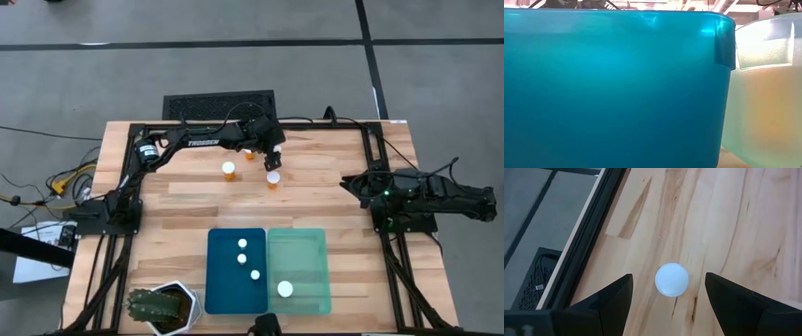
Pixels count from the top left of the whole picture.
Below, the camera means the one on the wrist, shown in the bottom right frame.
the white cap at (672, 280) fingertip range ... 0.5 centimeters.
